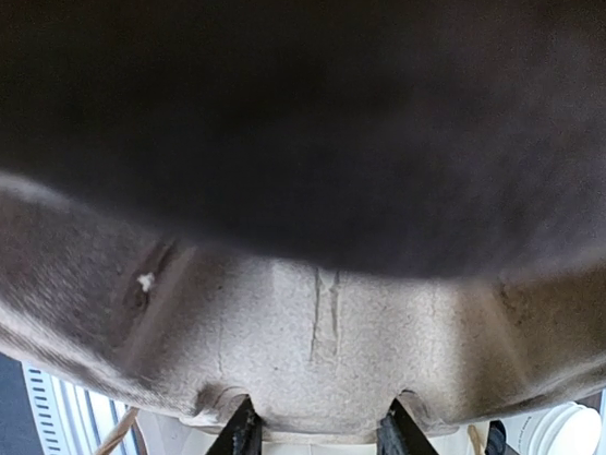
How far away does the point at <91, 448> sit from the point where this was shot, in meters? 0.327 m
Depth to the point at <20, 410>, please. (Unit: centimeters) 31.4 cm
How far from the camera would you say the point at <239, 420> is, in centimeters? 7.9 cm
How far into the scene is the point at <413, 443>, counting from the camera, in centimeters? 6.8 cm
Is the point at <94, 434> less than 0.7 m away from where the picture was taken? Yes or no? yes
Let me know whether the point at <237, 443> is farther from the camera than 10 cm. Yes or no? no
